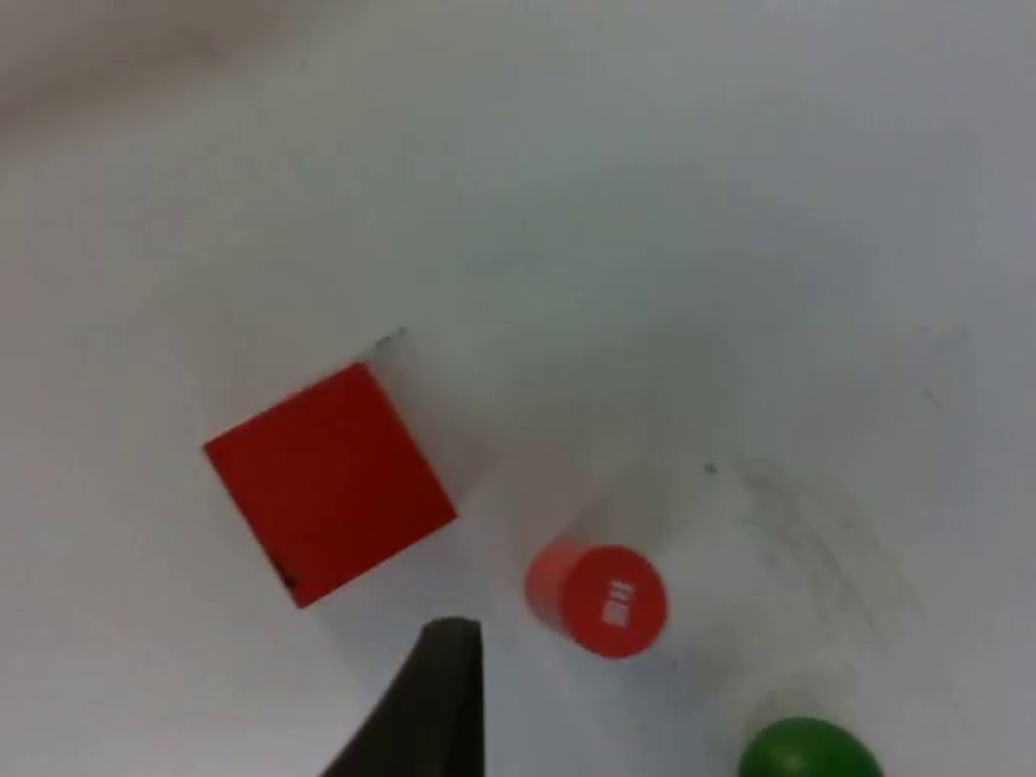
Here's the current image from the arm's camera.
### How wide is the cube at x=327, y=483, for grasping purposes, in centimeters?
4.8 centimeters

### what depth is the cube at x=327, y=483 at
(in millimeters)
257 millimeters

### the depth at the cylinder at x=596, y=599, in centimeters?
25.5 centimeters

